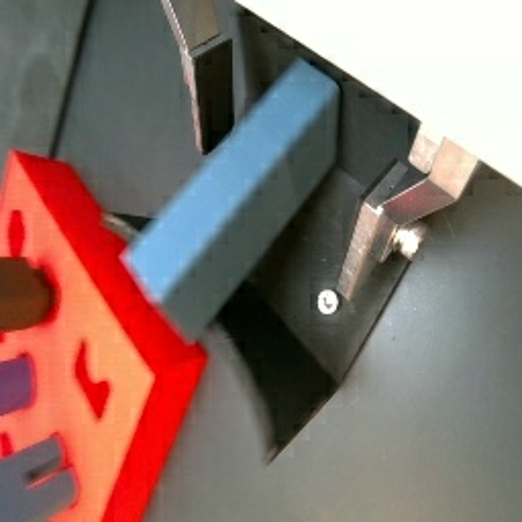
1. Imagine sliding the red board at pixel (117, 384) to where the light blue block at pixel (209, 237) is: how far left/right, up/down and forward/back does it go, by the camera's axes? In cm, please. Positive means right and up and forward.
7.0, 6.5, -8.2
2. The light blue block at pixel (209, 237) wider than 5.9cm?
no
